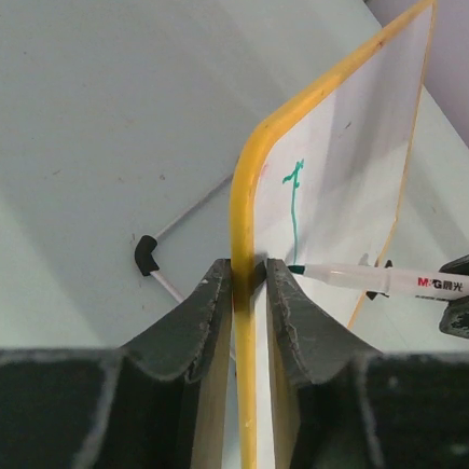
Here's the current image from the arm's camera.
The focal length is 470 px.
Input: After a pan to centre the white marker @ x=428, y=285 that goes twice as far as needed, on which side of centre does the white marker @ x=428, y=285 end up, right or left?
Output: left
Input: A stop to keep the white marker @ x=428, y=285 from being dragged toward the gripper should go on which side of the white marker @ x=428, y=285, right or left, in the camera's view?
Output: left
